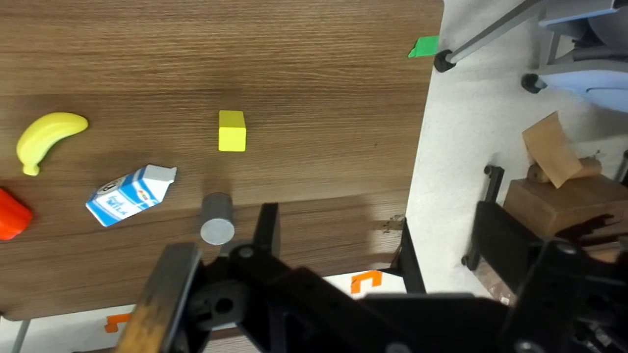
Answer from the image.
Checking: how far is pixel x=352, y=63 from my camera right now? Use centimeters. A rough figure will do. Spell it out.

forty-five centimetres

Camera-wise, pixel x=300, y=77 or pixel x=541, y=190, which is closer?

pixel x=300, y=77

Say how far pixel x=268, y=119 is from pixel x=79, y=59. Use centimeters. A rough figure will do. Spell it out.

twenty-one centimetres

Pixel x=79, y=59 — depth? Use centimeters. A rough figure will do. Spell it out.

thirty-nine centimetres

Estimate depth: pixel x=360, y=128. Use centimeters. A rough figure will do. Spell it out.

fifty centimetres

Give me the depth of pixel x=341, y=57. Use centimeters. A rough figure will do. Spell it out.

forty-four centimetres

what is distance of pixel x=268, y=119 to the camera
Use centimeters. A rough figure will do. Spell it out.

forty-six centimetres

